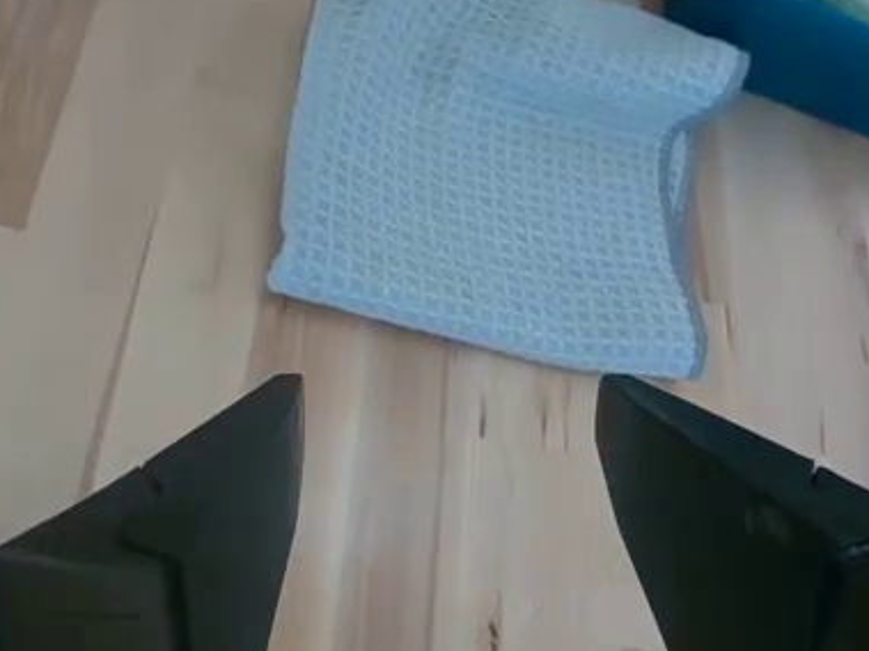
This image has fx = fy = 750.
What move do the gripper fingers need, in their own frame, to reach the tray at pixel column 838, row 26? [cm] Roughly is fine.
right: 20 cm, up: 4 cm, forward: 27 cm
Left/right offset of the grey towel at pixel column 498, row 177 with respect to the end effector? [cm] Roughly is fine.
right: 4 cm
Report the distance the grey towel at pixel column 498, row 177 lies ahead of the fingertips along the gripper's heading. [cm] Roughly is fine.
23 cm
